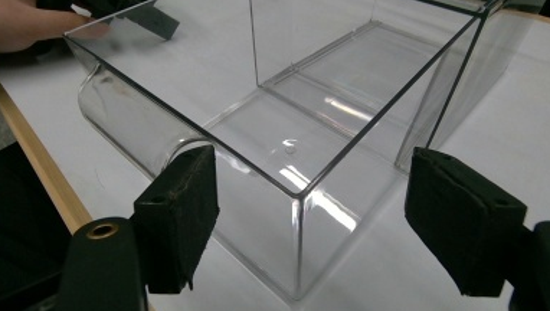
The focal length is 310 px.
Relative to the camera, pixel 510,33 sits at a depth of 199 mm.
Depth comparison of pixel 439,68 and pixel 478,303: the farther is pixel 478,303.
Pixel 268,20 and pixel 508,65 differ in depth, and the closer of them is pixel 268,20.
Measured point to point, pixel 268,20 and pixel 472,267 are 220 mm apart.
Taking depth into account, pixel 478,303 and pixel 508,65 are 256 mm apart.
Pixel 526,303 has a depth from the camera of 60 mm.
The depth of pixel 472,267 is 69 mm.
